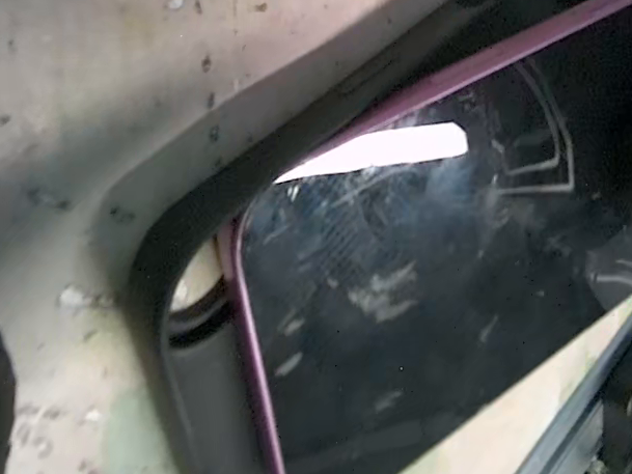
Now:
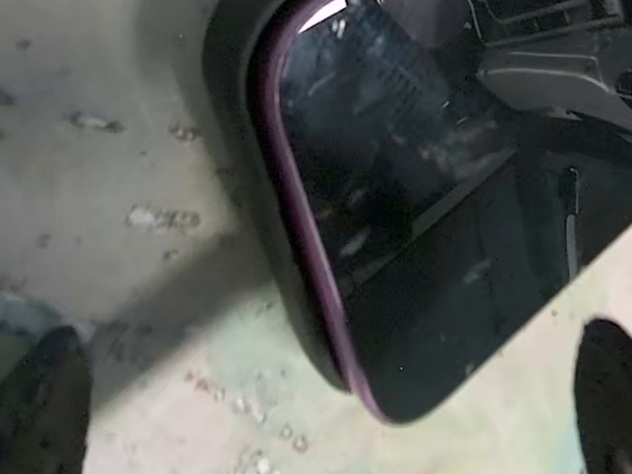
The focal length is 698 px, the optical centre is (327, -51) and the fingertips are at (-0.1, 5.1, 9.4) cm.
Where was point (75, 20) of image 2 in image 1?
[51, 101]
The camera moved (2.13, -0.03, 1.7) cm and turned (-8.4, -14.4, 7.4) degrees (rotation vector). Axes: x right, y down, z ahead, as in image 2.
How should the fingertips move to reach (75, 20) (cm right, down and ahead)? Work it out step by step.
In image 1: (51, 101)
Lens distortion: small
Without the rotation = (51, 101) rotated by (8.4, 14.4, -7.4) degrees = (256, 11)
Disparity in x = 256 - 75 = 181 px
Pixels from centre = 256 - 327 = -71 px
Depth = (focal length * move right - pixels from centre * move ahead) / disparity = (698 * 2.13 - (-71) * 1.7) / 181 = (1486.74 - (-120.7)) / 181 = 1607.44 / 181 = 8.9 cm
Right of the camera = (x - centre x) * depth / focal length = (75 - 327) * 8.9 / 698 = -3.2 cm
Down from the camera = (y - centre y) * depth / focal length = (20 - (-51)) * 8.9 / 698 = 0.9 cm
Offset = (right, down, depth) - fingertips = (-3.2, 0.9, 8.9) - (-0.1, 5.1, 9.4) = (-3.1, -4.2, -0.5) cm
Between the fingers? no
